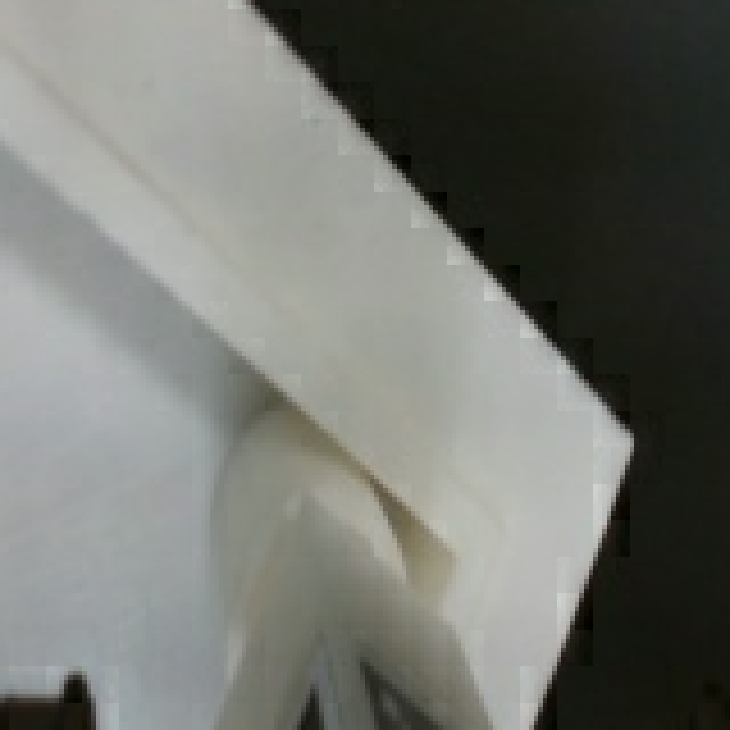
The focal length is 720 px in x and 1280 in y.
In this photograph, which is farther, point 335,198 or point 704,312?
point 704,312

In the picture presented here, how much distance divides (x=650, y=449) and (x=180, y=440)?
0.366 ft

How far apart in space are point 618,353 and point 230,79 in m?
0.10

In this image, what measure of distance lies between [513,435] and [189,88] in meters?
0.07

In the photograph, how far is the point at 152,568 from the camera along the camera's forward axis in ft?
0.47

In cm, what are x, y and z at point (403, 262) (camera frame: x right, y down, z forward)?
(0.6, -1.0, 12.0)

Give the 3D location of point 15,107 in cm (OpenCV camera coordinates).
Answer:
(-4.8, -2.0, 9.9)

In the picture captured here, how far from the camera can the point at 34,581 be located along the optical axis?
0.14 meters

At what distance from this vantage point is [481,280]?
12.5cm

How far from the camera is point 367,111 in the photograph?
0.14 meters

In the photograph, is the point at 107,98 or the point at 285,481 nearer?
the point at 107,98

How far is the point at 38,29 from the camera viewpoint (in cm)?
9.8

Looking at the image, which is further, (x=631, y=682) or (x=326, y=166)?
(x=631, y=682)

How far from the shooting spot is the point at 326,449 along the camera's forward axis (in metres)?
0.13

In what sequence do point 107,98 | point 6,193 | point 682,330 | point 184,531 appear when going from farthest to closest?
point 682,330 > point 184,531 > point 6,193 > point 107,98

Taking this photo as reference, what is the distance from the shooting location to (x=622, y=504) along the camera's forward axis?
0.18 metres

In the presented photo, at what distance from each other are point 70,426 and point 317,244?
0.06 m

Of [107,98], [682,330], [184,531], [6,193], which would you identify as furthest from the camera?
[682,330]

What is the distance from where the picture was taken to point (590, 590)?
0.18 metres

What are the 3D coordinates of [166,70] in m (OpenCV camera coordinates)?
(-0.029, -0.024, 0.104)

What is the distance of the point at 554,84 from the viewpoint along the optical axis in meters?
0.15

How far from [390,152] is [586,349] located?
55 mm

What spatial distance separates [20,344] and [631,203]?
0.13 m
